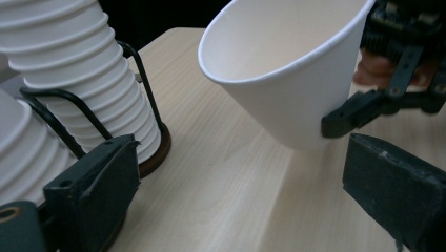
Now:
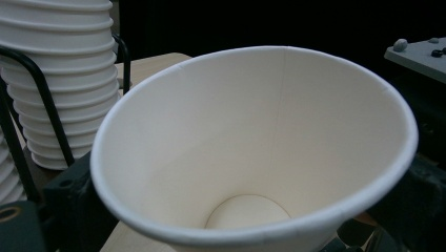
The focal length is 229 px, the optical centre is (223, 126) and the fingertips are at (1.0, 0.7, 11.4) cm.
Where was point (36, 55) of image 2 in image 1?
[71, 86]
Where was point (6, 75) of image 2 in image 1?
[55, 109]
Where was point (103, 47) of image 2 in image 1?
[117, 57]
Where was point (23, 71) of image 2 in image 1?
[66, 103]
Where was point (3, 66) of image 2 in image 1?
[50, 104]
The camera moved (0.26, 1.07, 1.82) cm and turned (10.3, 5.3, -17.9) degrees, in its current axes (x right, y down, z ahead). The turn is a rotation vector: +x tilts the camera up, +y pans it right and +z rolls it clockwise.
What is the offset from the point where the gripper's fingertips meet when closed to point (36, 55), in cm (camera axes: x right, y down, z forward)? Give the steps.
Same point in image 1: (71, 86)
Lens distortion: small
With the camera's turn undone = (71, 86) rotated by (-10.3, -5.3, 17.9) degrees = (59, 76)
Shift in x = 59 - 36 = 23 px
Pixels from centre = 59 - 223 = -164 px
Depth = (focal length × move right - pixels from centre × move ahead) / shift = (229 × 0.26 - (-164) × 1.82) / 23 = (59.54 - (-298.48)) / 23 = 358.02 / 23 = 15.6 cm
Right of the camera ≈ -12.9 cm
Down from the camera ≈ -4.9 cm
From the fingertips = (right, down, depth) - fingertips = (-12.9, -4.9, 15.6) - (1.0, 0.7, 11.4) = (-13.9, -5.6, 4.2) cm
Between the fingers? no
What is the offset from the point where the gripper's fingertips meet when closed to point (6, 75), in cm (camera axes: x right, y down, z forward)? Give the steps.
Same point in image 1: (55, 109)
Lens distortion: small
With the camera's turn undone = (55, 109) rotated by (-10.3, -5.3, 17.9) degrees = (32, 93)
Shift in x = 32 - 6 = 26 px
Pixels from centre = 32 - 223 = -191 px
Depth = (focal length × move right - pixels from centre × move ahead) / shift = (229 × 0.26 - (-191) × 1.82) / 26 = (59.54 - (-347.62)) / 26 = 407.16 / 26 = 15.7 cm
Right of the camera ≈ -15.0 cm
Down from the camera ≈ -3.6 cm
From the fingertips = (right, down, depth) - fingertips = (-15.0, -3.6, 15.7) - (1.0, 0.7, 11.4) = (-16.0, -4.3, 4.3) cm
Between the fingers? no
